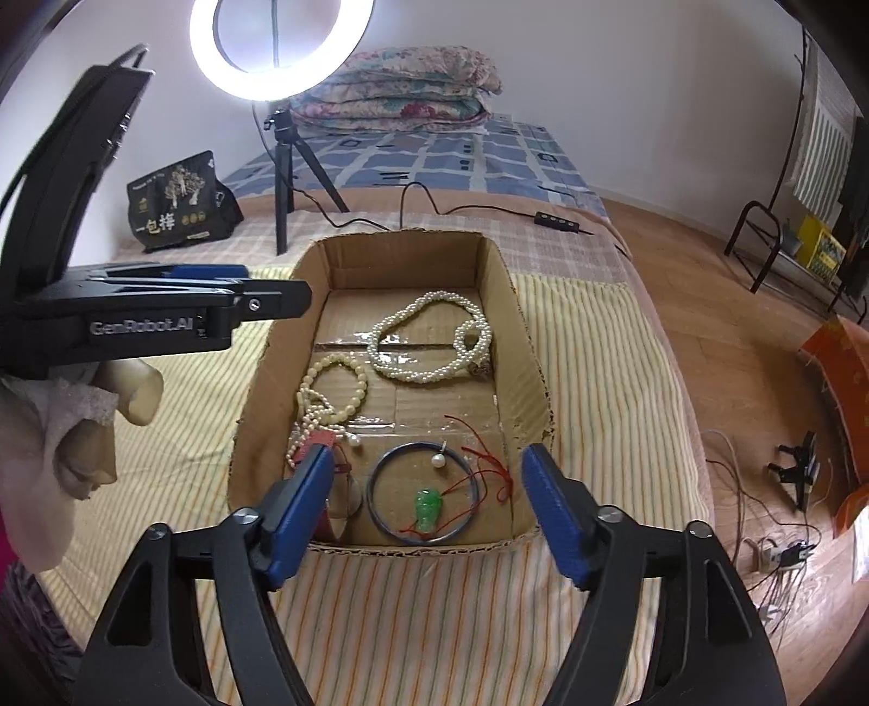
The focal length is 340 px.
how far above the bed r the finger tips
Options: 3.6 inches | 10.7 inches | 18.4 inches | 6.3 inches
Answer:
3.6 inches
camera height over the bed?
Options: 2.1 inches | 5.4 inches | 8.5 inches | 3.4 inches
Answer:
8.5 inches
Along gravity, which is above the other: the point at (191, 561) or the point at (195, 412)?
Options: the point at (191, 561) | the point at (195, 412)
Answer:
the point at (191, 561)
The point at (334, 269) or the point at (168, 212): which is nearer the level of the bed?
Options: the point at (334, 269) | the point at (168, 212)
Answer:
the point at (334, 269)
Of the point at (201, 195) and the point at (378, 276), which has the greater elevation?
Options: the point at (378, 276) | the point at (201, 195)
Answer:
the point at (201, 195)
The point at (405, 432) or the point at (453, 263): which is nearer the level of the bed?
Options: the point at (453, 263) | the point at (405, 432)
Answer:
the point at (405, 432)
